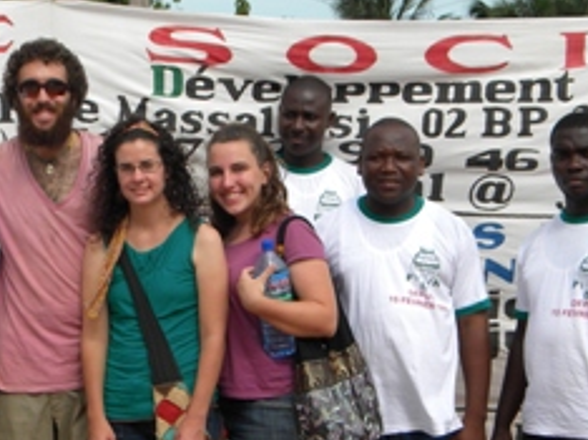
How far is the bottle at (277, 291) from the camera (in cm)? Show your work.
Endpoints: (269, 237), (281, 360)
Physical size ≈ 33.5 cm
Apparent size = √((281 - 269)² + (360 - 237)²) = 124 px
Focal length ≈ 1410 px
Depth = focal length × physical size / apparent size = 1410 × 33.5 / 124 = 380.9 cm
